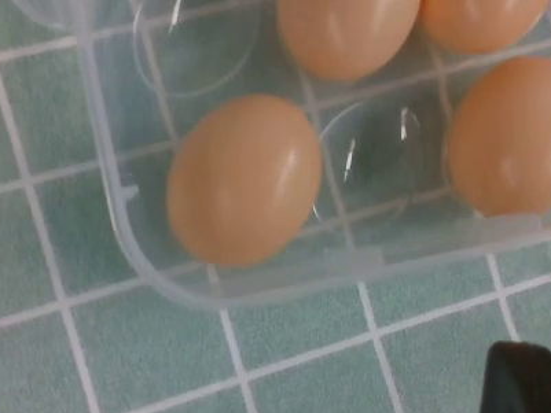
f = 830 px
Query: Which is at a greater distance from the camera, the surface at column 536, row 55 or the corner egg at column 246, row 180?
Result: the surface at column 536, row 55
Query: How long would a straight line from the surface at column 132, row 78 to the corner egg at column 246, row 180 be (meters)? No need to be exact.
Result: 0.06 m
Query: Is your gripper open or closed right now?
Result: Can't tell; only a dark part at the lower right edge is visible.
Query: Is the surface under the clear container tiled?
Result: Yes, it is.
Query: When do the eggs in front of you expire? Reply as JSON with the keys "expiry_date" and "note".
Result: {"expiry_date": null, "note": "I can't tell from the photo; no date is visible."}
